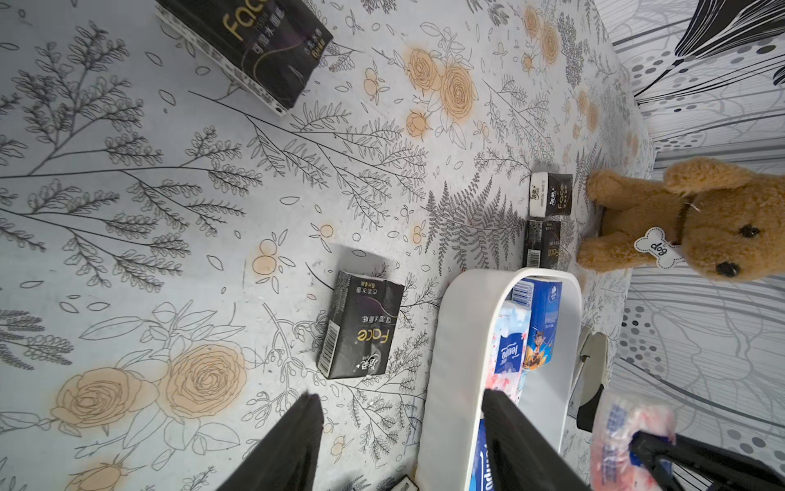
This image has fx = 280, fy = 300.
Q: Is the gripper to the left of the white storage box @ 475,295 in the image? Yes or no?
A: Yes
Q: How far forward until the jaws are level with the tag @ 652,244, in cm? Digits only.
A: 27.1
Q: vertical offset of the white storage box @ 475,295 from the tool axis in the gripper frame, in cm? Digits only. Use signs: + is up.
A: -4.4
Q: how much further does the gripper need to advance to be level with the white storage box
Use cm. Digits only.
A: 11.8
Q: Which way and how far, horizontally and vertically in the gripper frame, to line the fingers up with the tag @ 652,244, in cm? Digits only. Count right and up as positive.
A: 34.6, -7.7
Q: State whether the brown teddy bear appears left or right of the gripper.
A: right
